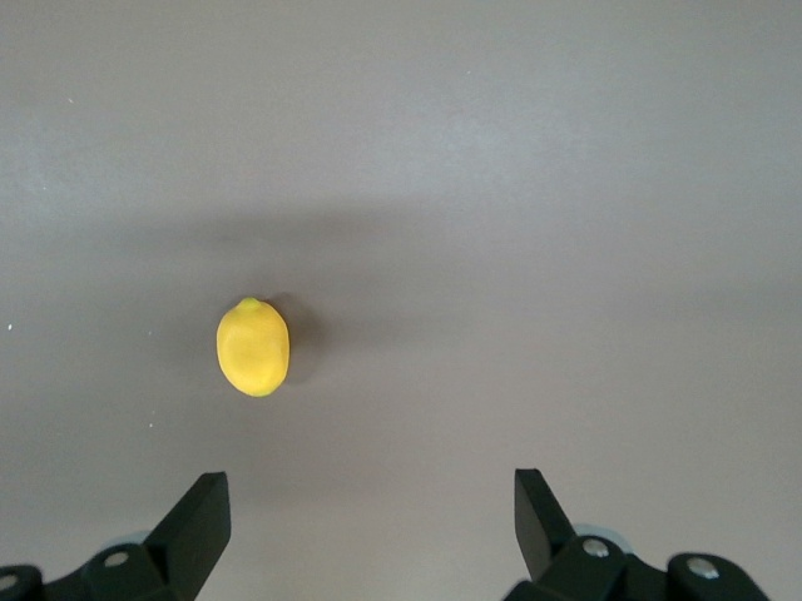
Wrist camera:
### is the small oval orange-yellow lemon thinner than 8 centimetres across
yes

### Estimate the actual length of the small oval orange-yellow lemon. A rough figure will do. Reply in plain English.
The physical length of the small oval orange-yellow lemon comes to roughly 9 centimetres.

